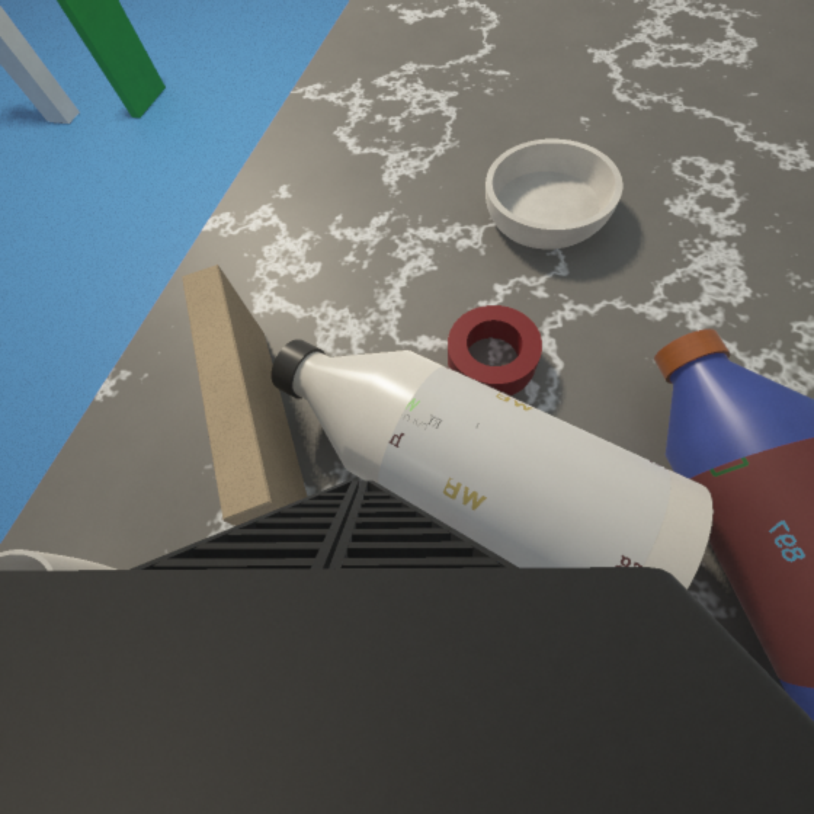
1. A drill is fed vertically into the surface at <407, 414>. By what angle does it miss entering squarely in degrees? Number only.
11
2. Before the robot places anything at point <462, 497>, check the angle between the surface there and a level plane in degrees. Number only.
45
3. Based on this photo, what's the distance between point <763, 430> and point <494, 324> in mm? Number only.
138
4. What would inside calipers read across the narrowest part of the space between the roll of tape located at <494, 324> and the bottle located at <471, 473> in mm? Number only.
15
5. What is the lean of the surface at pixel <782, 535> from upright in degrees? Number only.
46
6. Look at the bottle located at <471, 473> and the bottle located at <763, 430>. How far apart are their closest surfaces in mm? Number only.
4
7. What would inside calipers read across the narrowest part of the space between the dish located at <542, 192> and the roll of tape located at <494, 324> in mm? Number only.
63
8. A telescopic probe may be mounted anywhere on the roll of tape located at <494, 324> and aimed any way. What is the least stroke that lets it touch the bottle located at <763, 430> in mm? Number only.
57
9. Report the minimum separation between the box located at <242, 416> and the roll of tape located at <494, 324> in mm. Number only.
103
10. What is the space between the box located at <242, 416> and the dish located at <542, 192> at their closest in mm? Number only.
176
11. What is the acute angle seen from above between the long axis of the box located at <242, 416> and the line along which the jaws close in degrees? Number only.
70
